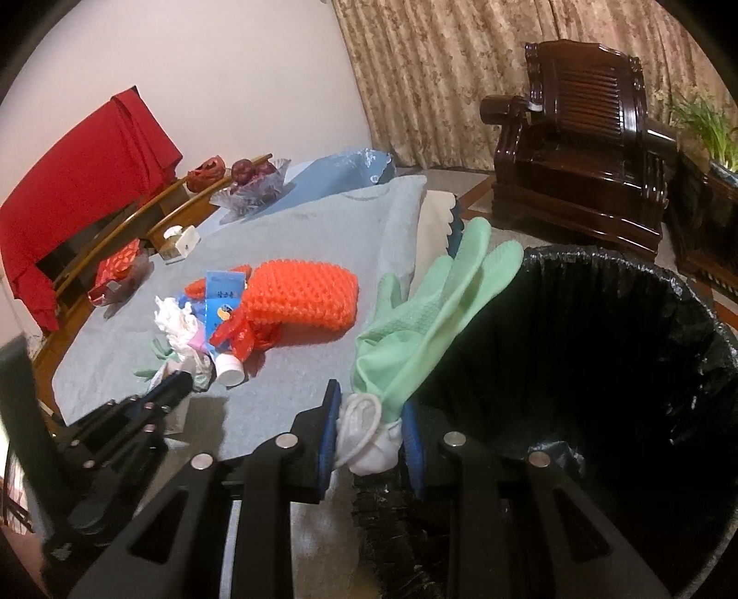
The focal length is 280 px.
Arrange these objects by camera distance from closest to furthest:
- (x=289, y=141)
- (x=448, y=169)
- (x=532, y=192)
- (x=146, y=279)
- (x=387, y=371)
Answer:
(x=387, y=371) → (x=146, y=279) → (x=532, y=192) → (x=289, y=141) → (x=448, y=169)

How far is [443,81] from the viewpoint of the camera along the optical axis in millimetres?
1498

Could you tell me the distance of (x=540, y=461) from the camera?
2.46 inches

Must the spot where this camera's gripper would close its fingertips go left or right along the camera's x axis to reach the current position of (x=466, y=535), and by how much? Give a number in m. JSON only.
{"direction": "right", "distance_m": 0.019}

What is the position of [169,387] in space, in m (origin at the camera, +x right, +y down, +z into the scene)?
(-0.143, 0.052, 0.162)

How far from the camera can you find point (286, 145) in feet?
5.943

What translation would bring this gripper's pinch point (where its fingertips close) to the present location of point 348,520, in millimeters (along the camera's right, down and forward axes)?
(-13, 89, 10)

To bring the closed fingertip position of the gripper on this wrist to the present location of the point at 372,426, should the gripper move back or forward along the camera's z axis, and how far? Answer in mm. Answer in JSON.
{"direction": "back", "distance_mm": 34}

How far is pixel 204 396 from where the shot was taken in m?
0.257

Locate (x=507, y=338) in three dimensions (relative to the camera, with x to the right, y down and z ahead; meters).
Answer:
(0.136, 0.024, 0.255)

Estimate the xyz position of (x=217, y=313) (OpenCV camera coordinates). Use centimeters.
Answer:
(-16.9, -0.1, 28.3)

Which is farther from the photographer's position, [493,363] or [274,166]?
[274,166]

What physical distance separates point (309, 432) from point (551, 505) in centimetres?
7.6

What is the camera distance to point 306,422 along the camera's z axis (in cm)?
9.1

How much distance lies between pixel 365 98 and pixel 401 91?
1.422ft

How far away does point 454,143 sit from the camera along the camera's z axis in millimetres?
1844

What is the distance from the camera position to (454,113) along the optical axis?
1.650 m

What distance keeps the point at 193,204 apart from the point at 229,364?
54.03 inches

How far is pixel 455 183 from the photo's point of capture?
69.36 inches

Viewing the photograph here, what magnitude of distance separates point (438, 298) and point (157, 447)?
166 millimetres

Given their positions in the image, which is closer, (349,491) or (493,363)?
(349,491)

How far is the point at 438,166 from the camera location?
208.2cm

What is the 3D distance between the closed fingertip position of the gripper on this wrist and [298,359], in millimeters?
145

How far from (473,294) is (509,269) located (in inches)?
0.94

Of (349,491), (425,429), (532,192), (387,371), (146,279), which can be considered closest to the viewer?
(425,429)

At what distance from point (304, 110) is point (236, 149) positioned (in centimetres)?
65.9

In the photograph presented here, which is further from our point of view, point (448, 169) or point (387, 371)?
point (448, 169)
